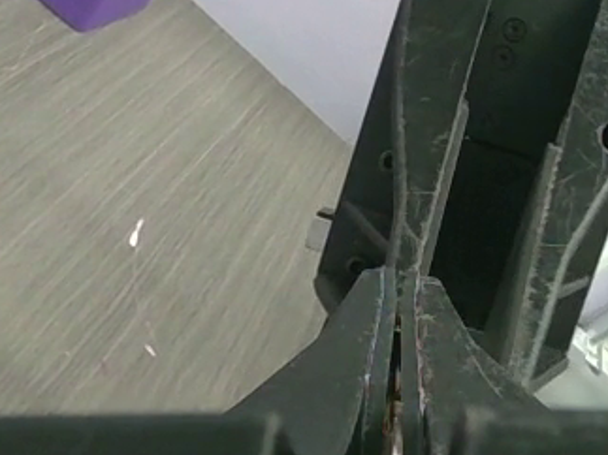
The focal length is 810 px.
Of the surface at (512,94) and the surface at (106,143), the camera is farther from the surface at (106,143).
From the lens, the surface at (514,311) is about 16.8cm away.
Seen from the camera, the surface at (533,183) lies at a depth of 20.3cm.
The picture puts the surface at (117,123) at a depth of 63.0cm.
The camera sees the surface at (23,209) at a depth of 53.3cm.
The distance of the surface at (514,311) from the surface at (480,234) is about 5.6cm.
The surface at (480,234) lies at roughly 22.2cm from the camera.
